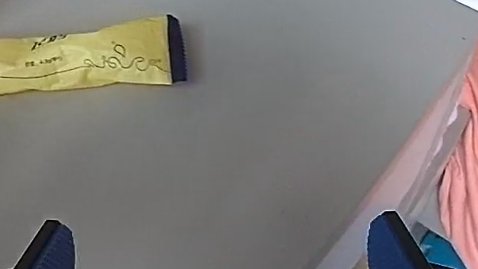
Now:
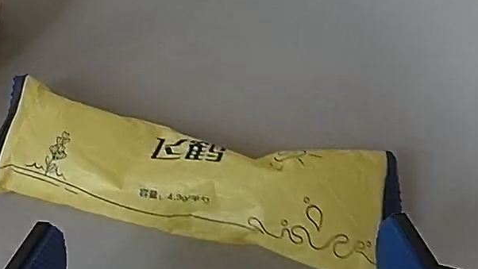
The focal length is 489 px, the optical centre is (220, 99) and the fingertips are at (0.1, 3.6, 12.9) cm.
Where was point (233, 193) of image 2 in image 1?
[73, 49]
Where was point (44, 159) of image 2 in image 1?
out of view
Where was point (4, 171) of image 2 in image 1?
out of view
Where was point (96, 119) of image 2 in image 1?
out of view
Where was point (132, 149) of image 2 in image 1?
[19, 49]
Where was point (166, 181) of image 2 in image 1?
[38, 55]
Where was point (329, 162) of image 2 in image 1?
[129, 25]
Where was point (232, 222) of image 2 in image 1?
[77, 67]
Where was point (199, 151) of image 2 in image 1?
[54, 38]
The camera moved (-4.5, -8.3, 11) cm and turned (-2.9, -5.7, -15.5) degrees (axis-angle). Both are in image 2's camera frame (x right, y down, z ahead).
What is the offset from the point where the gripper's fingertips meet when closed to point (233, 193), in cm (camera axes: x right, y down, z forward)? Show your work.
In image 1: (73, 49)
Lens distortion: small
Corrected for the turn = (73, 49) rotated by (2.9, 5.7, 15.5) degrees = (145, -5)
Disparity in y = -5 - 193 = -198 px
Pixels from centre = -5 - 99 = -104 px
Depth = (focal length * move down - pixels from centre * move ahead) / disparity = (489 * (-8.3) - (-104) * 11) / (-198) = (-4058.7 - (-1144)) / (-198) = -2914.7 / (-198) = 14.7 cm
Right of the camera = (x - centre x) * depth / focal length = (233 - 220) * 14.7 / 489 = 0.4 cm
Down from the camera = (y - centre y) * depth / focal length = (193 - 99) * 14.7 / 489 = 2.8 cm
From the fingertips = (right, down, depth) - fingertips = (0.4, 2.8, 14.7) - (0.1, 3.6, 12.9) = (0.3, -0.8, 1.8) cm
Would closing now pinch that exact spot? no
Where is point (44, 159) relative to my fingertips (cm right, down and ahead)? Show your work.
In image 1: out of view, so can't triangulate
Depth ≈ 15.1 cm
Right of the camera ≈ -5.7 cm
Down from the camera ≈ 2.0 cm
From the fingertips = (right, down, depth) - fingertips = (-5.7, 2.0, 15.1) - (0.1, 3.6, 12.9) = (-5.8, -1.6, 2.2) cm
Would closing now pinch that exact spot? no
